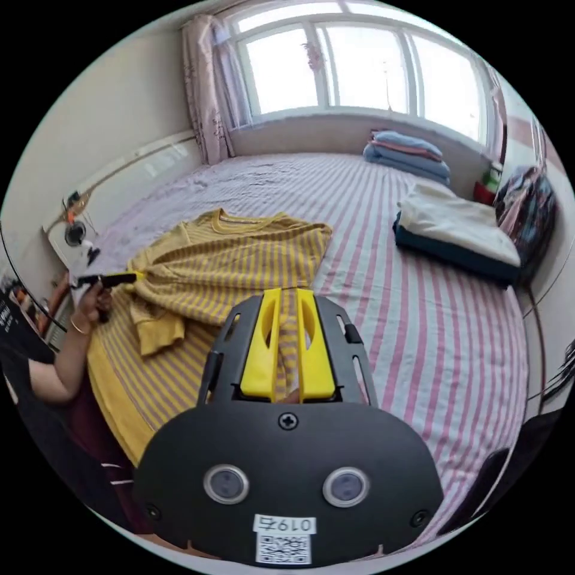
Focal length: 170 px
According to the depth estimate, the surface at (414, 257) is thirty-five centimetres from the camera.
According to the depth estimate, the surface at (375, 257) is thirty-seven centimetres from the camera.
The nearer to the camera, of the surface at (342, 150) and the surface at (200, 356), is the surface at (200, 356).
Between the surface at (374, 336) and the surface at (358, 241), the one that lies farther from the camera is the surface at (358, 241).
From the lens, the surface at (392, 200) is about fifty-five centimetres away.
